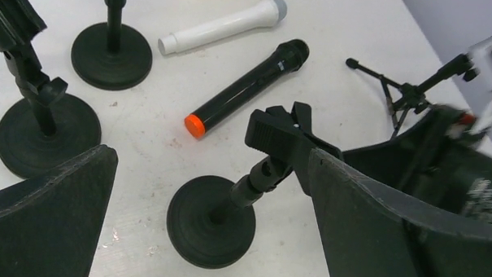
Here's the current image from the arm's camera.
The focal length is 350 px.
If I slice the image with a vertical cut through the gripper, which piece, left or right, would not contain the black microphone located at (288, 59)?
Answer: Left.
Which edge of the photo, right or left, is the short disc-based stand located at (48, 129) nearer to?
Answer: Left.
